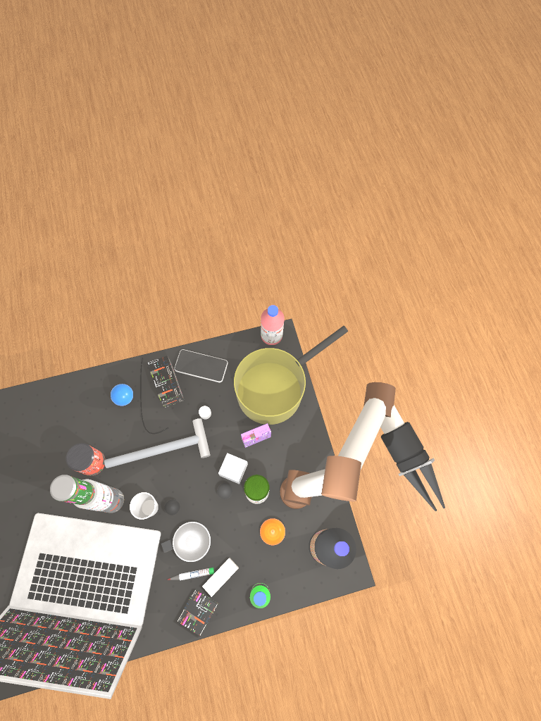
Input: Distance of the cup @ (143, 505) from the lens? Measure in meters.
Output: Approximately 1.4 m
Input: How much distance lies between the cup @ (143, 505) and the surface at (85, 460), point to point? Measure in meters.
Output: Approximately 0.2 m
Input: What is the true 3D distance from the can @ (85, 459) to the box @ (197, 612)? Measure in meters.
Output: Approximately 0.5 m
Input: Please determine whether the can @ (85, 459) is closer to the camera than the surface at (437, 513).
Output: Yes
